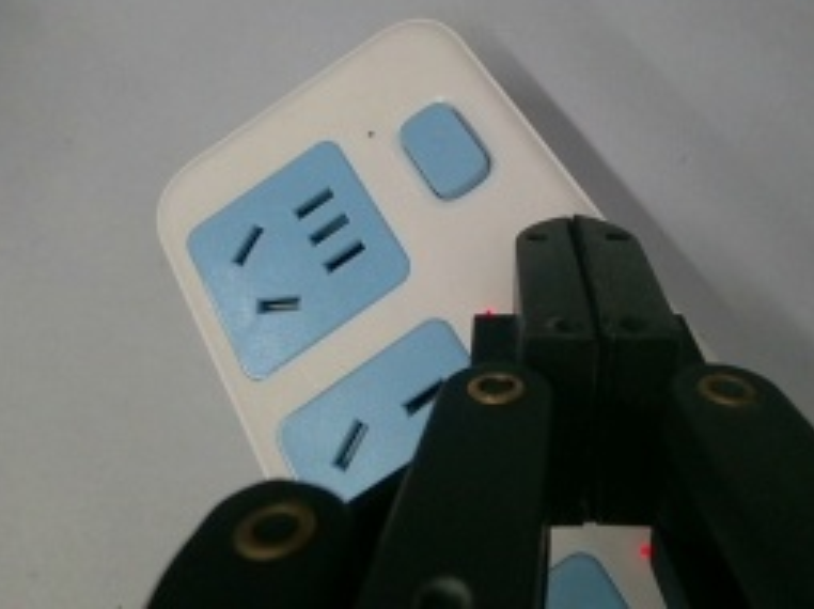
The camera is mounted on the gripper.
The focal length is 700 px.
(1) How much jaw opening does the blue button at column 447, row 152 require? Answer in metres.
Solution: 0.012 metres.
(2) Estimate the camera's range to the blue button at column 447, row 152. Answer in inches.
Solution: 4.9 inches.
